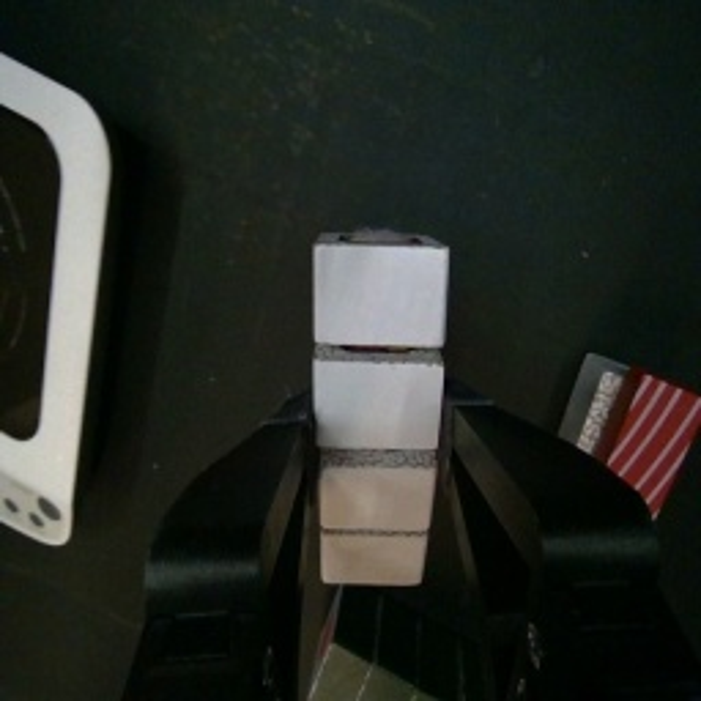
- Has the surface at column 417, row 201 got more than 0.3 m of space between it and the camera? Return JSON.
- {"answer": false}
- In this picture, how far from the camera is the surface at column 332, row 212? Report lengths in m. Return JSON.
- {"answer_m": 0.202}
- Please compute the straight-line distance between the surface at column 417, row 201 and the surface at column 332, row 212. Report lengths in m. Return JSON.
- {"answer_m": 0.040}
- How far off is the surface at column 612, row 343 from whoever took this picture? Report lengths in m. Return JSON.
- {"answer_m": 0.196}
